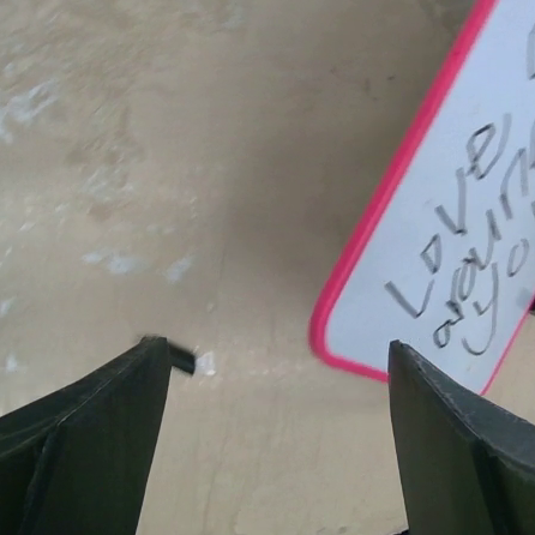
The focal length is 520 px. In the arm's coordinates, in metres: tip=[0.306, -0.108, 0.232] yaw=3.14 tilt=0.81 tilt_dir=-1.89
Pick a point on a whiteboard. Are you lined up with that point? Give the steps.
Whiteboard: at (473, 210)
Spot straight below the gripper: (188, 275)
Offset right in the image ≈ 0.132 m
Offset up in the image ≈ 0.043 m
Image right, in the arm's axes = (cos(yaw), sin(yaw)) = (cos(3.14), sin(3.14)) = (-1.000, 0.002)
Image up, in the arm's axes = (-sin(yaw), cos(yaw)) = (-0.002, -1.000)
Move = offset right × image right + offset up × image up = 0.132 × (-1.000, 0.002) + 0.043 × (-0.002, -1.000) = (-0.132, -0.043) m
New position = tip + move = (0.306, -0.108) + (-0.132, -0.043) = (0.174, -0.151) m
Length of the move = √((-0.132)² + (-0.043)²) = 0.139 m
Lined up (within 0.02 m)? 0.139 ≥ 0.02, so no
